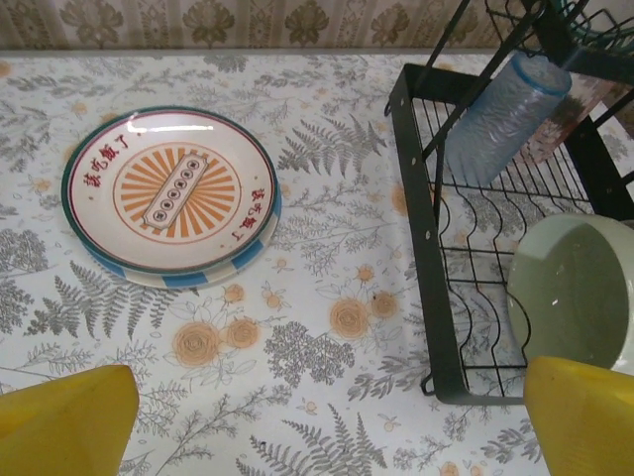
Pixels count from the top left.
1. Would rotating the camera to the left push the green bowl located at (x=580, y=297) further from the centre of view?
yes
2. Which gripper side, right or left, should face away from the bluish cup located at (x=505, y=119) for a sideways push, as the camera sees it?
left
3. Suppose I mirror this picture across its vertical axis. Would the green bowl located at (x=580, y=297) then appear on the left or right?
left
